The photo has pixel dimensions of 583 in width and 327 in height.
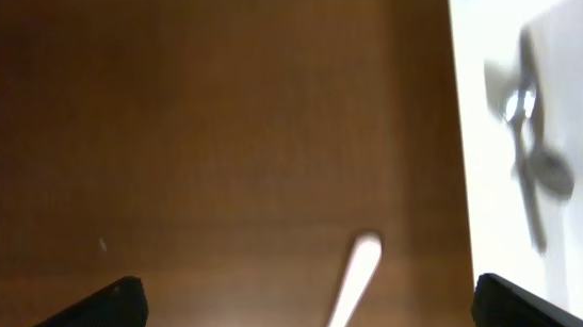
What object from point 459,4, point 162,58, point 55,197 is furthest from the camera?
point 55,197

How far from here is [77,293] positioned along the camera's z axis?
373mm

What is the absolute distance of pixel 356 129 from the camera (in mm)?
297

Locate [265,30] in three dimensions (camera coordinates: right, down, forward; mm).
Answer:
(-22, -121, 318)

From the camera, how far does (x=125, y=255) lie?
358 mm

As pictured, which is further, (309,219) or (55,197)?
(55,197)

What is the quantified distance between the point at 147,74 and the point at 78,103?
87mm

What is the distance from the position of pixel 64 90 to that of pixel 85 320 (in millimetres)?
376

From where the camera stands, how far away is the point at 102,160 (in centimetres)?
36.4

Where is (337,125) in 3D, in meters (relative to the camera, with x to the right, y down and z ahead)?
(0.041, -0.033, 0.301)

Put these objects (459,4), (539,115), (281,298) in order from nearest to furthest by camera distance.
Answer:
(459,4), (539,115), (281,298)

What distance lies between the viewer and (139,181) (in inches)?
13.90

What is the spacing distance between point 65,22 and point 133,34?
8.4cm

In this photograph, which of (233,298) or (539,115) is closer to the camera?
(539,115)

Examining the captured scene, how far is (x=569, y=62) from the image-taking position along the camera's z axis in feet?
0.826

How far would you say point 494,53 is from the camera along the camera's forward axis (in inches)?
10.48

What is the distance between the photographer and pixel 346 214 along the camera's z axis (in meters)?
0.300

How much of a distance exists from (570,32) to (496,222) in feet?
0.511

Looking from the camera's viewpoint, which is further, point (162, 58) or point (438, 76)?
point (162, 58)

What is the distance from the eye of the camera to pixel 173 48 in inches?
13.51

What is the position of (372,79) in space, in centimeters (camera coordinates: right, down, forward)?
(7.0, -7.2, 29.4)

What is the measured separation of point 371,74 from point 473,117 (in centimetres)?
9.1

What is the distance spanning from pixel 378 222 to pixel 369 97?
107 mm
